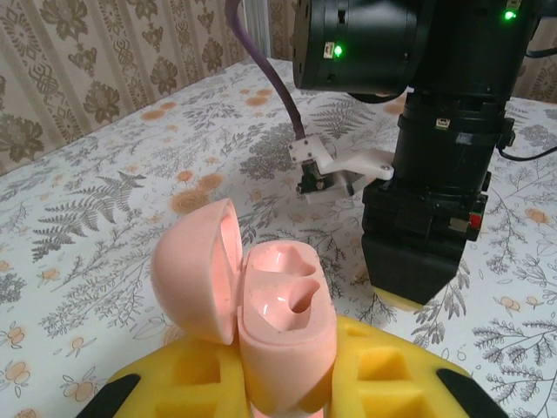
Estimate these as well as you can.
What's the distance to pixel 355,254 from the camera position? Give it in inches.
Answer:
12.6 inches
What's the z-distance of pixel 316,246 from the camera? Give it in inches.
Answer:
13.1 inches
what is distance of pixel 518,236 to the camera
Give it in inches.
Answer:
12.9 inches
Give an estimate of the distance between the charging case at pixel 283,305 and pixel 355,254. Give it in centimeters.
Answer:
25.6 centimeters
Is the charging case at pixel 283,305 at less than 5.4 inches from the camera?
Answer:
Yes
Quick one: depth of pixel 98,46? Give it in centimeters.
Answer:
55.0 centimeters
